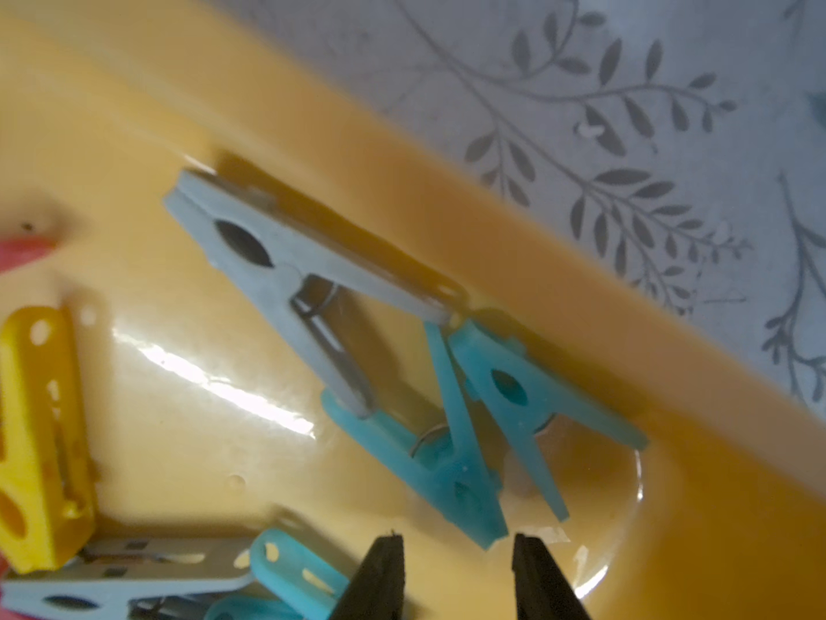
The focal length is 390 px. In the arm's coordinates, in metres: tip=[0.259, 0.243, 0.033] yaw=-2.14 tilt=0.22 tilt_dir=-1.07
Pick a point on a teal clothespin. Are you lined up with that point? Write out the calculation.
Teal clothespin: at (447, 475)
Where the gripper would land: (453, 515)
Error right in the picture: about -0.003 m
Error up in the picture: about 0.021 m
Picture right, in the arm's axes = (cos(yaw), sin(yaw)) = (cos(-2.14), sin(-2.14)) = (-0.539, -0.842)
Picture up, in the arm's axes = (-sin(yaw), cos(yaw)) = (0.842, -0.539)
Move = error right * picture right + error up * picture up = -0.003 * (-0.539, -0.842) + 0.021 * (0.842, -0.539) = (0.019, -0.009) m
New position = tip + move = (0.259, 0.243) + (0.019, -0.009) = (0.278, 0.234) m
Length of the move = sqrt(0.019^2 + (-0.009)^2) = 0.021 m
Lined up (within 0.02 m)? 0.021 >= 0.02, so no
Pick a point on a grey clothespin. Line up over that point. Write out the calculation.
Grey clothespin: at (279, 264)
Where the gripper would land: (453, 515)
Error right in the picture: about -0.035 m
Error up in the picture: about 0.067 m
Picture right, in the arm's axes = (cos(yaw), sin(yaw)) = (cos(-2.14), sin(-2.14)) = (-0.539, -0.842)
Picture up, in the arm's axes = (-sin(yaw), cos(yaw)) = (0.842, -0.539)
Move = error right * picture right + error up * picture up = -0.035 * (-0.539, -0.842) + 0.067 * (0.842, -0.539) = (0.075, -0.007) m
New position = tip + move = (0.259, 0.243) + (0.075, -0.007) = (0.334, 0.236) m
Length of the move = sqrt(0.075^2 + (-0.007)^2) = 0.075 m
Lined up before moving (within 0.02 m)? 0.075 >= 0.02, so no
